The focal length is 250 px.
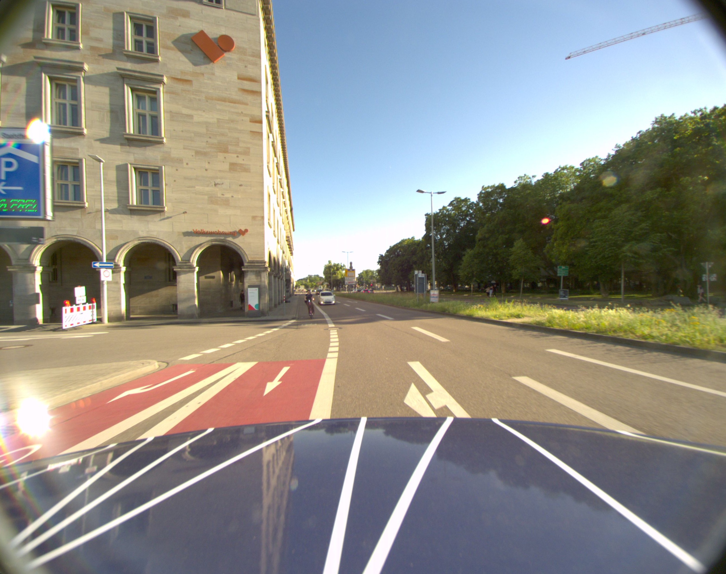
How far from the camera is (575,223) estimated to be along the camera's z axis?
28.0 meters

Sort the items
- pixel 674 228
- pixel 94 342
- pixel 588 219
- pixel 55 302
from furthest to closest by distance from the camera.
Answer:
pixel 588 219
pixel 674 228
pixel 55 302
pixel 94 342

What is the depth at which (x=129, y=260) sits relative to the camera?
1451 cm

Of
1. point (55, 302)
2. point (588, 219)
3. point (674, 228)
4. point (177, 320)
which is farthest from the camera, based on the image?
point (588, 219)

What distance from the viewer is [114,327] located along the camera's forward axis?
13.0 meters

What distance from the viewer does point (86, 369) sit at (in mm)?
5935

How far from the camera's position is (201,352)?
291 inches

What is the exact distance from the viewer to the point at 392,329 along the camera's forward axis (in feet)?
34.0

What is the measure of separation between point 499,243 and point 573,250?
11.9m

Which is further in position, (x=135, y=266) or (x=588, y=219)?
(x=588, y=219)

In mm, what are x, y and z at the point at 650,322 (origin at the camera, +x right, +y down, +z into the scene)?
(7800, 884, 6949)

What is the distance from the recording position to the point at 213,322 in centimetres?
1400

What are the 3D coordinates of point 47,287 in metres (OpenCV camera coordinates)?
(-16.86, -0.13, 13.56)

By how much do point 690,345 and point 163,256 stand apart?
24.1 meters

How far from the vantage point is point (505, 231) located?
38257 mm

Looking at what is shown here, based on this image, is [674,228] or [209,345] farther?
[674,228]

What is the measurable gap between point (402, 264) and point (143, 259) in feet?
181

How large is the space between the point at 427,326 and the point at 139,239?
16.0 metres

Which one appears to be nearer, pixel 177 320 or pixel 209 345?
pixel 209 345

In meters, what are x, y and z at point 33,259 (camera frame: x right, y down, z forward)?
(-16.82, -1.54, 12.97)

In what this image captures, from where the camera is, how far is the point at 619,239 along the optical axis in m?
19.4

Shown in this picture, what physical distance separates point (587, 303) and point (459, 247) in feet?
101

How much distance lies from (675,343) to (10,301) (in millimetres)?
29988
